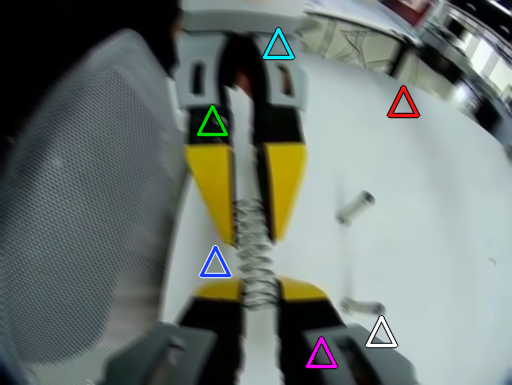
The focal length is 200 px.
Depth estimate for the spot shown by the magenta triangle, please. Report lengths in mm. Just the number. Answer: 43
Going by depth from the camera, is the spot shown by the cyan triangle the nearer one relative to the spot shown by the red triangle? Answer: Yes.
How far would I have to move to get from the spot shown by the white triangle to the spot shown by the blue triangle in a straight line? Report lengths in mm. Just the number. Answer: 205
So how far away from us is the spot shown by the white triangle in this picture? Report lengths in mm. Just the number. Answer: 154
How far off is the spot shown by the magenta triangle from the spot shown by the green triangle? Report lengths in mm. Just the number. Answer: 107
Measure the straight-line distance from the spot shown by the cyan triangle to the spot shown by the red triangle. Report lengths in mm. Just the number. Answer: 420
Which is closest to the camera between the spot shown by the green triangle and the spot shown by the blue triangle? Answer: spot shown by the green triangle
